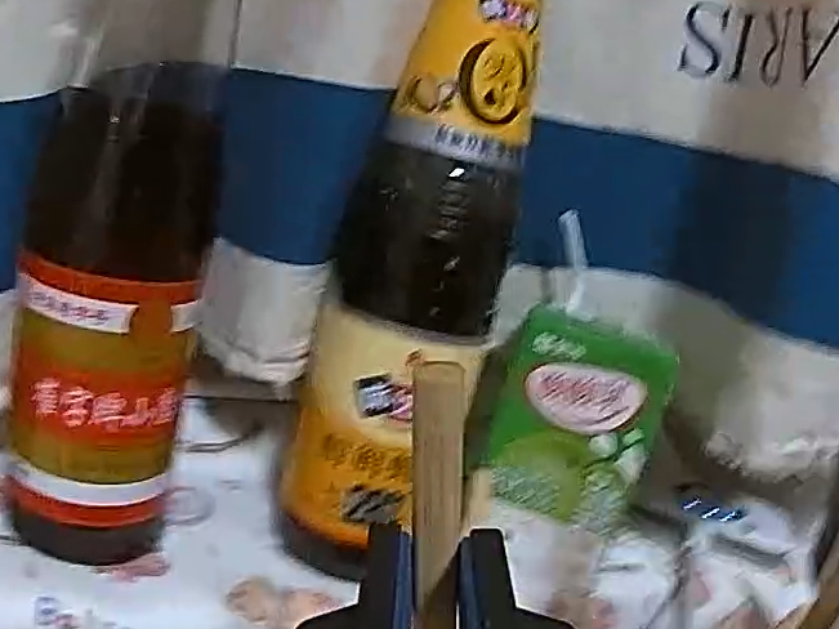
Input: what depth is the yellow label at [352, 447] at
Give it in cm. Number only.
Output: 27
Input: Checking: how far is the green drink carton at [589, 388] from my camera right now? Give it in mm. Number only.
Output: 309
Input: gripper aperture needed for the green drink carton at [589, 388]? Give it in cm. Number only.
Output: 7
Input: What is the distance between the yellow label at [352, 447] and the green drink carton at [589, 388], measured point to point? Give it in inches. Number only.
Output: 4
